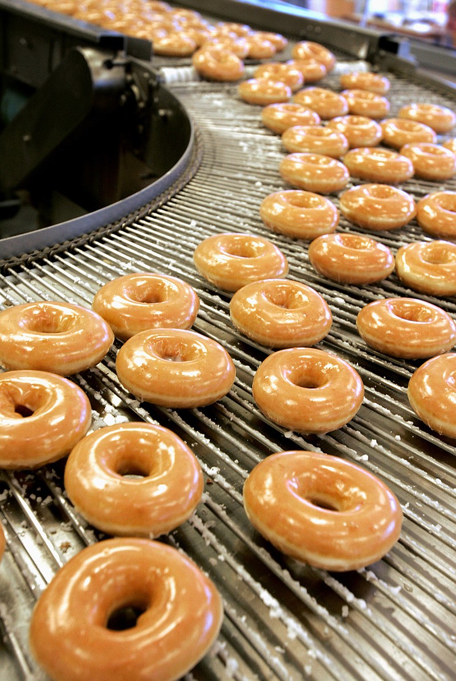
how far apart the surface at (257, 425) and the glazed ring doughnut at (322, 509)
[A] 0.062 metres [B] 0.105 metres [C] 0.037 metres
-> B
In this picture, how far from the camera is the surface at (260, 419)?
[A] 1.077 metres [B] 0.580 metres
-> B
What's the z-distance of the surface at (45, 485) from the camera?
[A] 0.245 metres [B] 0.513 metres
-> B
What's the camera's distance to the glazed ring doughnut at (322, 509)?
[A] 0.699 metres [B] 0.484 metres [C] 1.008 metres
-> B
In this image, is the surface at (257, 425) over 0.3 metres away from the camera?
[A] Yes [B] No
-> A
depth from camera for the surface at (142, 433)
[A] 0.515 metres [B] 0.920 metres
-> A
